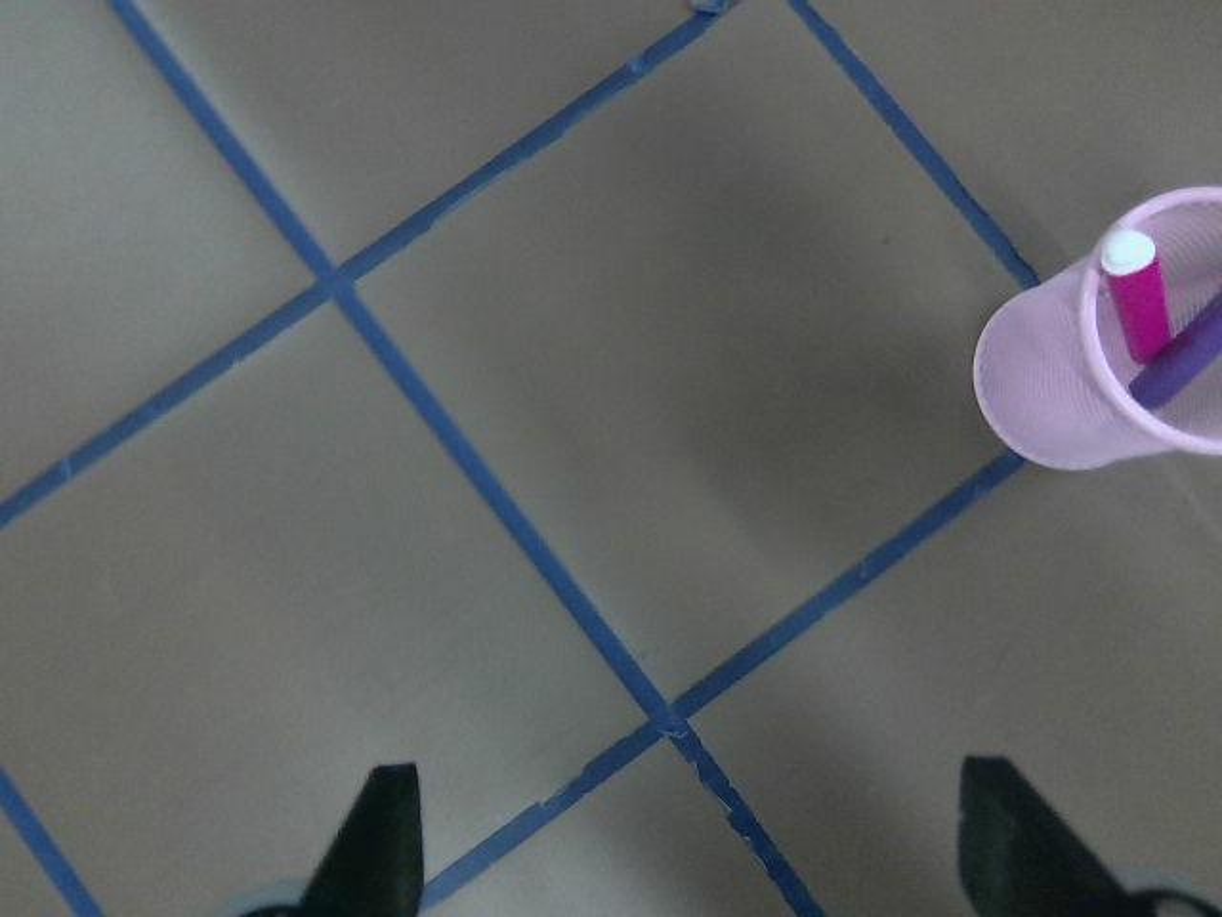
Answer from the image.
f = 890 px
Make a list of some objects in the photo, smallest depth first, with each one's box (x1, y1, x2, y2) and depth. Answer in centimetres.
- pink marker: [1102, 229, 1170, 363], 27.2 cm
- pink cup: [974, 187, 1222, 470], 30.9 cm
- purple marker: [1128, 292, 1222, 409], 32.2 cm

